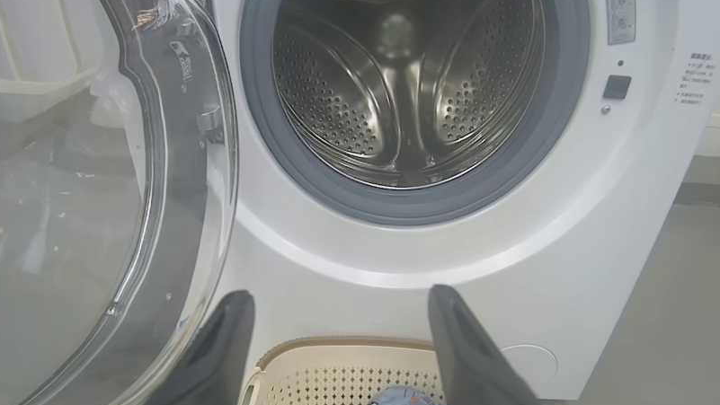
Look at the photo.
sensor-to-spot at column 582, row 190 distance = 47.3 cm.
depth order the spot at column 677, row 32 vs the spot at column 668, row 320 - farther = The spot at column 668, row 320.
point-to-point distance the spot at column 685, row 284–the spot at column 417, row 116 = 80.5 cm.
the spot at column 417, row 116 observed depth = 47.7 cm.
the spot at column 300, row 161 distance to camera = 47.0 cm.
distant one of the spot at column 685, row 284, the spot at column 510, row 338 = The spot at column 685, row 284.
